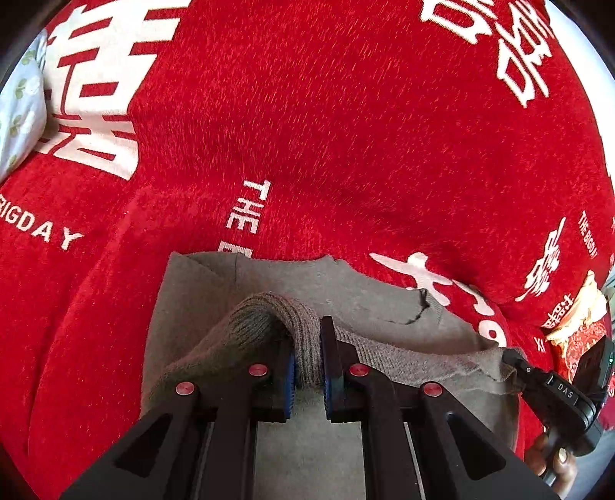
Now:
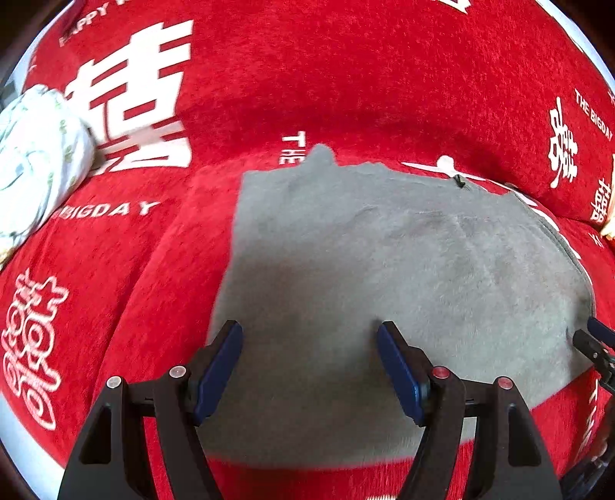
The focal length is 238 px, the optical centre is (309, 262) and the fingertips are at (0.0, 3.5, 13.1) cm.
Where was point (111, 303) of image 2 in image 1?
[30, 363]
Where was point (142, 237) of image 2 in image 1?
[59, 282]
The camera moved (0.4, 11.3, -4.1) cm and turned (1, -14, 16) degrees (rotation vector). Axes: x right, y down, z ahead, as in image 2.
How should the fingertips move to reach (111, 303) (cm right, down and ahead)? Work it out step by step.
Match in image 1: (30, 363)
Lens distortion: too large to triangulate
Depth by eye ~ 16.5 cm
Right of the camera ~ -18.9 cm
Down from the camera ~ 3.9 cm
From the fingertips = (right, down, depth) - fingertips = (-18.9, 3.9, 16.5) - (0.0, 3.5, 13.1) = (-18.9, 0.4, 3.4) cm
Between the fingers? no
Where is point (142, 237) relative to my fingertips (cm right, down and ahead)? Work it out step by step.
Match in image 1: (59, 282)
Lens distortion: too large to triangulate
Depth by eye ~ 22.2 cm
Right of the camera ~ -19.1 cm
Down from the camera ~ -2.9 cm
From the fingertips = (right, down, depth) - fingertips = (-19.1, -2.9, 22.2) - (0.0, 3.5, 13.1) = (-19.1, -6.4, 9.1) cm
Between the fingers? no
